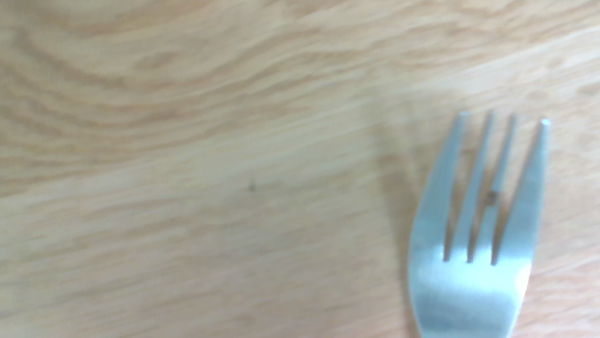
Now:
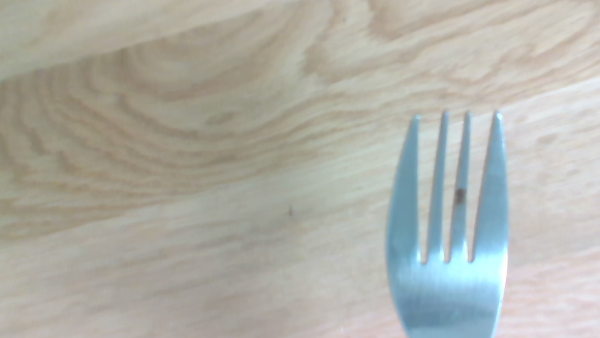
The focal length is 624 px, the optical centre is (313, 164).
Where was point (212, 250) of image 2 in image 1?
[147, 239]
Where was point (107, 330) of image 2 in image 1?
out of view
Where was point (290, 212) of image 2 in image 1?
[252, 187]
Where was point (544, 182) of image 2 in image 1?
[585, 145]
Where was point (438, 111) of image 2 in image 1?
[446, 52]
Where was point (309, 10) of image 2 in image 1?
out of view
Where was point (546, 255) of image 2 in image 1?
[587, 240]
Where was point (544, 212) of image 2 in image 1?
[585, 184]
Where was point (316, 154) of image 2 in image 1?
[286, 110]
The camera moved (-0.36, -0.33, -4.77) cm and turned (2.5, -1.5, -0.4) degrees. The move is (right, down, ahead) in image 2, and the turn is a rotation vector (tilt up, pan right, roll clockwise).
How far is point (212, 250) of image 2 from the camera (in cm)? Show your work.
Same point in image 1: (147, 239)
Lens distortion: small
With the camera's turn undone = (147, 239) rotated by (-2.5, 1.5, 0.4) degrees = (163, 265)
Parallax in x = 163 - 212 = -49 px
Pixels from centre = 163 - 313 = -150 px
Depth = (focal length * move right - pixels from centre * move ahead) / parallax = (624 * (-0.36) - (-150) * (-4.77)) / (-49) = (-224.64 - 715.5) / (-49) = -940.14 / (-49) = 19.2 cm
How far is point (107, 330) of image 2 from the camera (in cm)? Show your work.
Same point in image 1: out of view, so can't triangulate
Estimated depth ~ 19.1 cm
